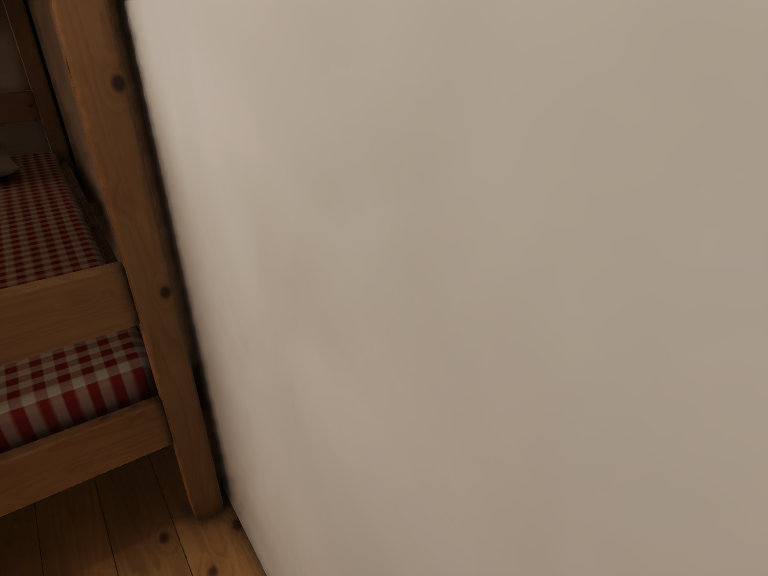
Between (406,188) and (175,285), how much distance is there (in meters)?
0.89

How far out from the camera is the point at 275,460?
748 millimetres

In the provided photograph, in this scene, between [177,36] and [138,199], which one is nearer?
[177,36]

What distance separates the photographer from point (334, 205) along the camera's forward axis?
36.2 centimetres

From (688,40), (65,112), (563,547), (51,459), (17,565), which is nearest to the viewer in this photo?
(688,40)

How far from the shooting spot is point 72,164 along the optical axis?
2.47 metres

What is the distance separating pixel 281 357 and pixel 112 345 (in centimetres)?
73.2

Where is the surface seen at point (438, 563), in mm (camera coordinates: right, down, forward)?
(42, 214, 388)

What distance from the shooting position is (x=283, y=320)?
0.53 metres

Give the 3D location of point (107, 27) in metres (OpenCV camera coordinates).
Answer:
(-0.397, -0.374, 0.717)

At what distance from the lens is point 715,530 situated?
0.19 meters

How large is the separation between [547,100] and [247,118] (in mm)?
330

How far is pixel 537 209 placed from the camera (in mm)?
212

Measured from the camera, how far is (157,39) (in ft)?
2.05

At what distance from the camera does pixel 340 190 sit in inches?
13.71

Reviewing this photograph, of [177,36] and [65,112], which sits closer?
[177,36]

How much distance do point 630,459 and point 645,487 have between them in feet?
0.04

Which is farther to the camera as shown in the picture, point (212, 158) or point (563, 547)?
point (212, 158)

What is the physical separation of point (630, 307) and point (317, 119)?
24.4cm

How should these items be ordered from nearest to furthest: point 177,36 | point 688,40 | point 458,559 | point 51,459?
point 688,40
point 458,559
point 177,36
point 51,459

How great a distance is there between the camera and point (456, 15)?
0.22 metres

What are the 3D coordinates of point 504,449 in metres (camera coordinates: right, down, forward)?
(0.067, 0.090, 0.278)

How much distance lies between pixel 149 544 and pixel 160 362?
0.53 m
